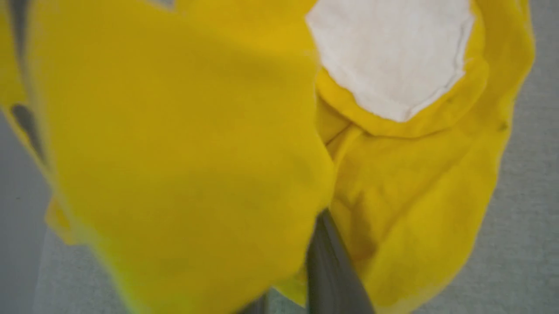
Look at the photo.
Query: depth from camera for the spot at column 110, row 291
No need to be exact. Answer in a sentence.
Result: The range from the camera to the spot at column 110, row 291 is 5 in.
Query: Does the spot at column 484, row 288 fall at a range of less than 7.5 in from the camera?
Result: yes
Query: How far is the spot at column 495, row 257 from where the picture was taken? No need to be exact. Answer in a sentence.
Result: The spot at column 495, row 257 is at a depth of 4 in.
Query: please estimate depth for the spot at column 487, row 303
No need to be exact. Answer in a sentence.
Result: Seen from the camera, the spot at column 487, row 303 lies at a depth of 3 in.
Query: Quick one: depth of the spot at column 488, row 271? No need to be exact. Answer in a sentence.
Result: The distance from the camera to the spot at column 488, row 271 is 4 in.
Query: Straight-line distance, the spot at column 110, row 291 to the spot at column 495, row 257? No need to be exact. Answer in a sentence.
Result: Going straight from the spot at column 110, row 291 to the spot at column 495, row 257 covers 8 in.
